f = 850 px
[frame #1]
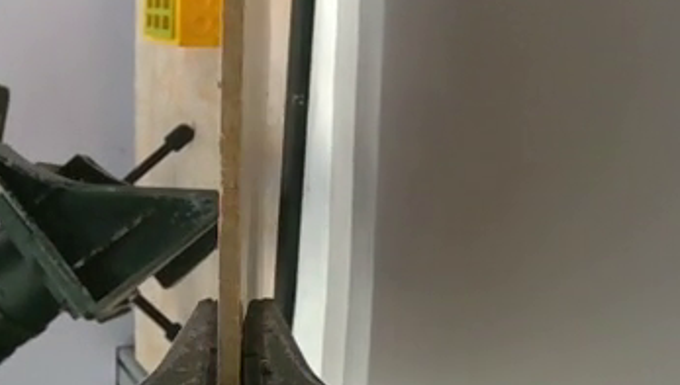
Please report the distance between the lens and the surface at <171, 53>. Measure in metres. Depth: 0.691 metres.
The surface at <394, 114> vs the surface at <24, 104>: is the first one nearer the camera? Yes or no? yes
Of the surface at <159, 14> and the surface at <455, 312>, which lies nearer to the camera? Looks like the surface at <455, 312>.
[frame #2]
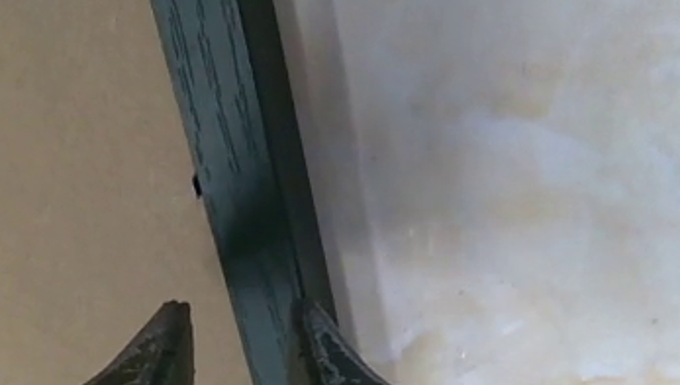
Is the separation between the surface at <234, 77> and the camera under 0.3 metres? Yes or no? yes
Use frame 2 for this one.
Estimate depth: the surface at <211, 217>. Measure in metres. It's roughly 0.160 metres from the lens.
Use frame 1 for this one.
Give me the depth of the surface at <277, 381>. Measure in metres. Roughly 0.101 metres.
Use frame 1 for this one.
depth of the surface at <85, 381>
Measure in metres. Looks like 0.879 metres.
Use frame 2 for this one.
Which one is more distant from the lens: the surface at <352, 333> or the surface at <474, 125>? The surface at <352, 333> is farther.
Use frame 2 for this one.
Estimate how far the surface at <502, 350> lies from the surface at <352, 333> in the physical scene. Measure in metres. About 0.030 metres apart.
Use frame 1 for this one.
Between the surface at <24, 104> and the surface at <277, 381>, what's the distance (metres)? ~0.774 metres
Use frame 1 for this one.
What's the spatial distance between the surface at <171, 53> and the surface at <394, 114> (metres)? Roughly 0.352 metres.
